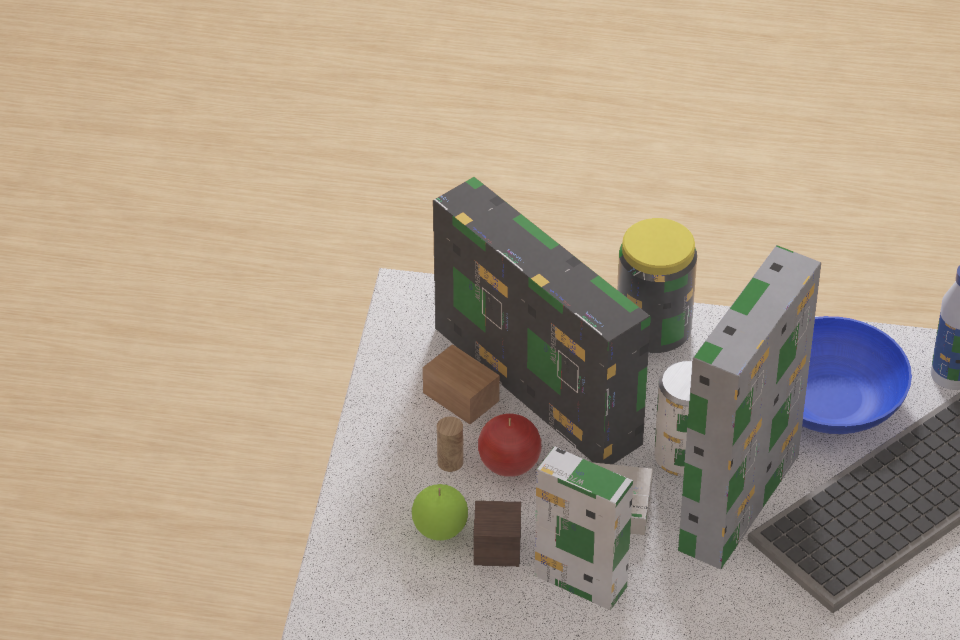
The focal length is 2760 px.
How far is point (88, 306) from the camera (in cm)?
421.3
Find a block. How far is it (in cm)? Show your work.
Position in the image: (497, 533)
Edge pixels: (496, 565), (498, 501)
Span in pixels = sqrt((498 - 496)**2 + (565 - 501)**2) = 64 px
Real span ~ 6.8 cm
Depth = focal length * real span / span in pixels = 2760 * 6.8 / 64 = 293.2 cm
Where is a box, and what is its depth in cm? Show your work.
Position in the image: (582, 527)
Edge pixels: (535, 525), (629, 531)
Span in pixels = sqrt((629 - 535)**2 + (531 - 525)**2) = 94 px
Real span ~ 10.1 cm
Depth = focal length * real span / span in pixels = 2760 * 10.1 / 94 = 296.6 cm
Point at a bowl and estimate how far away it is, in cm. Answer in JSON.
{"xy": [853, 377], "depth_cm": 312.0}
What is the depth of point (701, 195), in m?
4.384
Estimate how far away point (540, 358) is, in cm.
301.6
